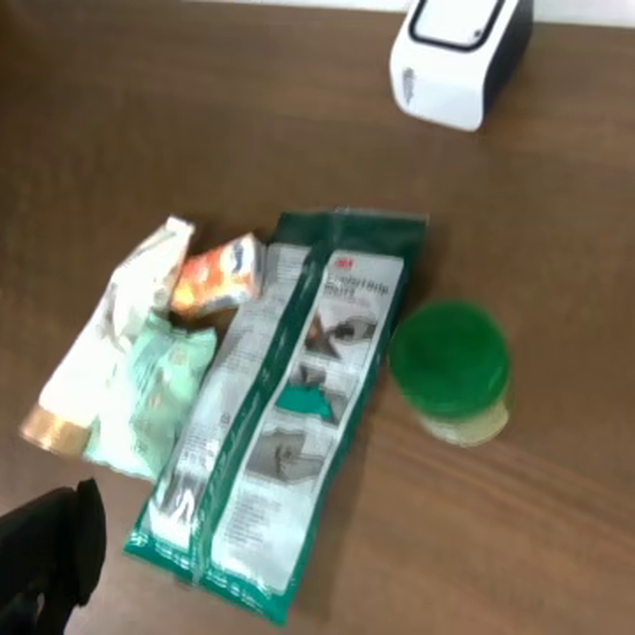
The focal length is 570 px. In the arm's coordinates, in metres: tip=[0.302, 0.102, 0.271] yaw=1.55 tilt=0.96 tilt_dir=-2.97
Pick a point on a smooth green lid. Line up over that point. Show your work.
Smooth green lid: at (448, 355)
Where the gripper would land: (493, 603)
Error right in the picture ≈ -0.007 m
Error up in the picture ≈ 0.119 m
Picture right, in the arm's axes = (cos(yaw), sin(yaw)) = (cos(1.55), sin(1.55)) = (0.021, 1.000)
Picture up, in the arm's axes = (-sin(yaw), cos(yaw)) = (-1.000, 0.021)
Move = error right × picture right + error up × picture up = -0.007 × (0.021, 1.000) + 0.119 × (-1.000, 0.021) = (-0.119, -0.005) m
Target = tip + move = (0.302, 0.102) + (-0.119, -0.005) = (0.183, 0.097) m
Distance to move = √((-0.119)² + (-0.005)²) = 0.119 m
Already lined up (within 0.02 m)? 0.119 ≥ 0.02, so no
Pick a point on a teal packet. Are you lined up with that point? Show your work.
Teal packet: at (224, 530)
Where the gripper would land: (493, 603)
Error right in the picture ≈ -0.169 m
Error up in the picture ≈ 0.042 m
Picture right, in the arm's axes = (cos(yaw), sin(yaw)) = (cos(1.55), sin(1.55)) = (0.021, 1.000)
Picture up, in the arm's axes = (-sin(yaw), cos(yaw)) = (-1.000, 0.021)
Move = error right × picture right + error up × picture up = -0.169 × (0.021, 1.000) + 0.042 × (-1.000, 0.021) = (-0.046, -0.168) m
Target = tip + move = (0.302, 0.102) + (-0.046, -0.168) = (0.256, -0.066) m
Distance to move = √((-0.046)² + (-0.168)²) = 0.174 m
Lined up (within 0.02 m)? 0.174 ≥ 0.02, so no
